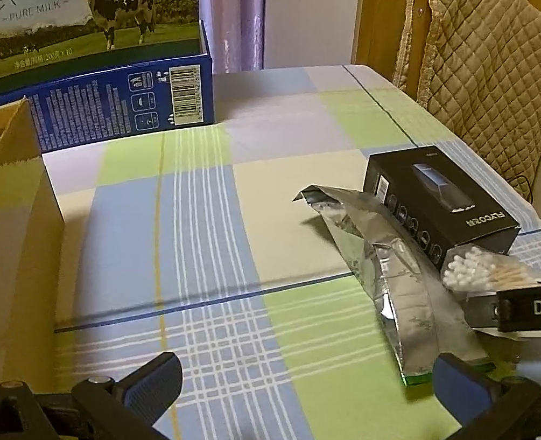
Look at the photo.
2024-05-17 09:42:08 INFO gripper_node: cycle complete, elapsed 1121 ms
Q: Tell me how far into the scene the black Flyco box at 443,209 sits, measured from the camera. Tell me briefly.
A: Around 0.298 m.
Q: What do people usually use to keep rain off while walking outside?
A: An umbrella
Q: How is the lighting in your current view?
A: Bright and fairly even
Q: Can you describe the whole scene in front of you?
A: You are looking at a table covered in pale green, blue, white and lilac checks, with the dark tips of a gripper at the lower edge. On the right are a shiny silver packet, a black box and a clear wrapper holding white-tipped items, while a blue milk box stands at the back left and a brown cardboard box is at the left edge. A tan quilted covering is visible in the top right corner.
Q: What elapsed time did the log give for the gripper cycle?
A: 1121 ms
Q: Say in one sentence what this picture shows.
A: A table with a pastel checked covering holds a silver packet, a black box and a blue milk box, with dark gripper tips at the bottom of the view.
Q: What depth would a depth sensor at the camera report for the blue milk carton box at 93,26? Answer in a sentence.
A: The blue milk carton box at 93,26 sits about 0.384 m away.
